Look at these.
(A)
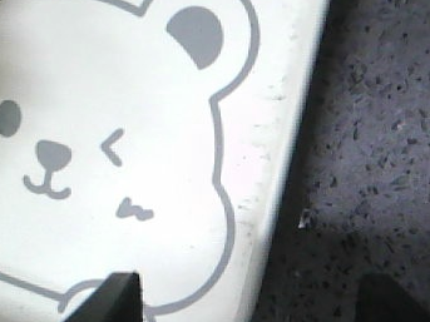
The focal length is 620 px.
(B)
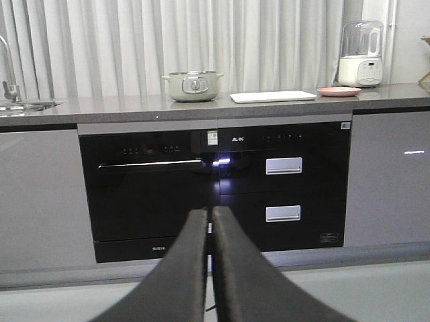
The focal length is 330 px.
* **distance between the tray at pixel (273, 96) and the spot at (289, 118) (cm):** 21.3
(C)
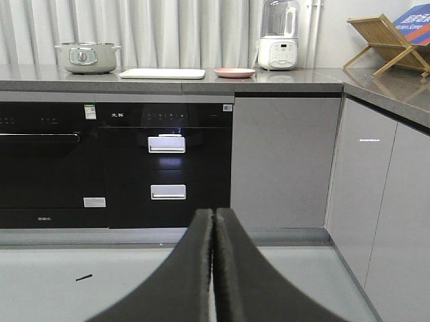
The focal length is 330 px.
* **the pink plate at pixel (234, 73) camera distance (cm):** 149.0
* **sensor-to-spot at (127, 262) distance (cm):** 156.5
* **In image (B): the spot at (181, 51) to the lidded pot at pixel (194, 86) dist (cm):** 52.5
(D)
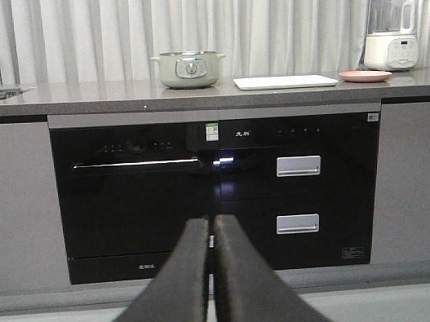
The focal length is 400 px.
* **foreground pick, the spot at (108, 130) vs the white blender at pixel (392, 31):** spot at (108, 130)
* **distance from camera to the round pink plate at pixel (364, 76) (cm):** 153.7
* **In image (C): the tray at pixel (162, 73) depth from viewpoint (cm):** 161.1
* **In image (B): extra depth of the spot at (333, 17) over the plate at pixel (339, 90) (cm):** 31.6
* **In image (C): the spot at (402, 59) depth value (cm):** 165.0
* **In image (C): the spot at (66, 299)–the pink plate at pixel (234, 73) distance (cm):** 117.7
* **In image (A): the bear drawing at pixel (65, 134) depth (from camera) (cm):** 17.8
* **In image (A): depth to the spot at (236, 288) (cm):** 15.9
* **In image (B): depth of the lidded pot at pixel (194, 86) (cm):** 152.2
